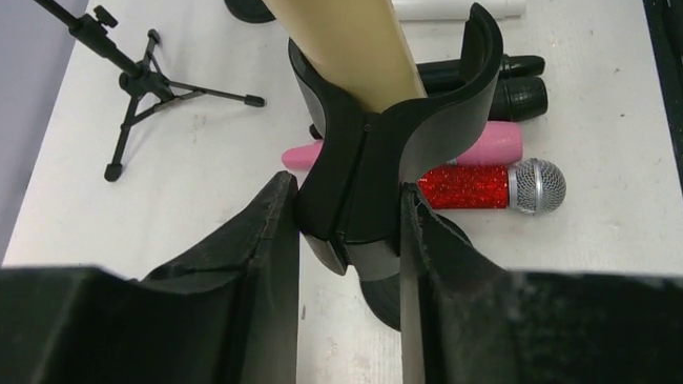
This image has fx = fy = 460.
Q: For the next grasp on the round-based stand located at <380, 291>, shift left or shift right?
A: right
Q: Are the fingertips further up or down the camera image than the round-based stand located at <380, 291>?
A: up
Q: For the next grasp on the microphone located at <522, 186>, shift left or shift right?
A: right
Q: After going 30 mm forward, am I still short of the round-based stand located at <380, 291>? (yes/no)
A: yes
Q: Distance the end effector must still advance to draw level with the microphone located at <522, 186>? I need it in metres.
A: 0.134 m
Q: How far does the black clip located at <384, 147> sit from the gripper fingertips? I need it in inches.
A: 0.9 in
